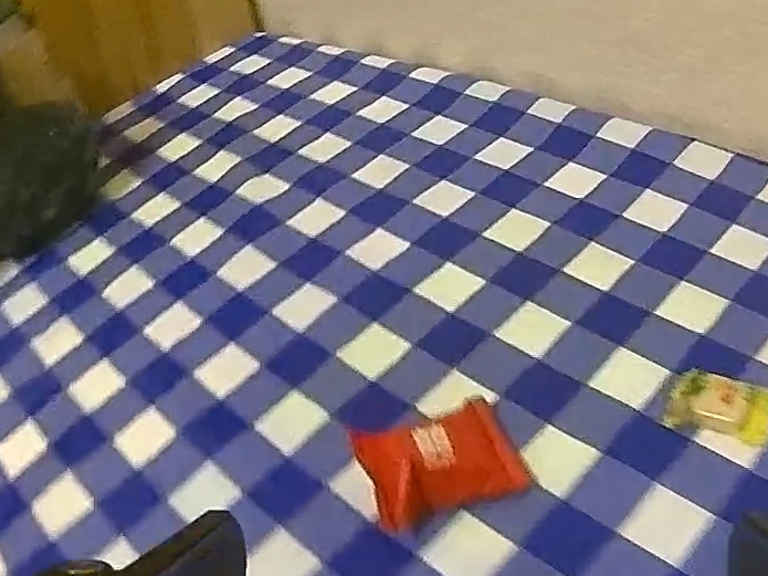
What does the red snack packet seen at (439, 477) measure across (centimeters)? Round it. 4 cm
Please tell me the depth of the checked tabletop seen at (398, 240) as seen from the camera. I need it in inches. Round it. 18 in
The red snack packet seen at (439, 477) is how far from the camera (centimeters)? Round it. 32 cm
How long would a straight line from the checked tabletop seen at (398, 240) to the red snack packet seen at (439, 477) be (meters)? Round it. 0.18 m
